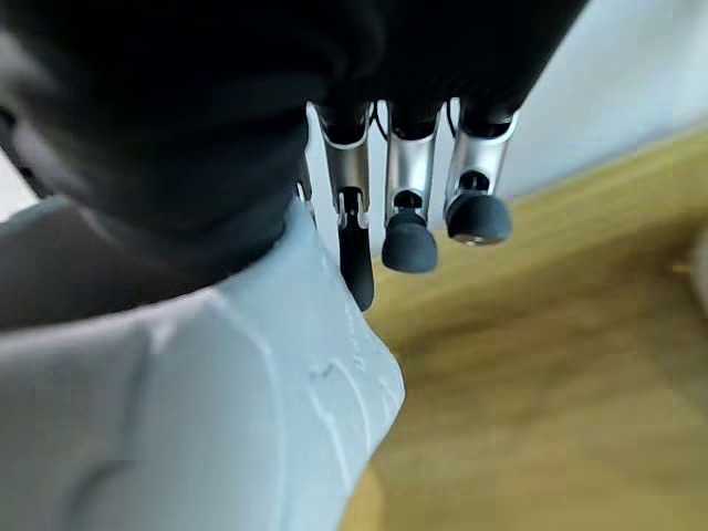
Question: Checking: how far is the point at <332, 397> from my camera right now?
Answer: 0.077 m.

Question: does the point at <212, 214> exceed 0.098 m in distance from the camera
True or false?
Answer: False.

Question: distance from camera to the point at <343, 315>?
Answer: 0.086 m.

Question: Say the depth of the point at <169, 374>.
Answer: 0.049 m.

Question: camera to the point at <58, 239> distance pls
Answer: 0.065 m.

Question: how about the point at <351, 80>, is it farther than 0.04 m from the camera
True or false?
Answer: True.

Question: What depth does the camera see the point at <325, 297> at?
Answer: 0.080 m.

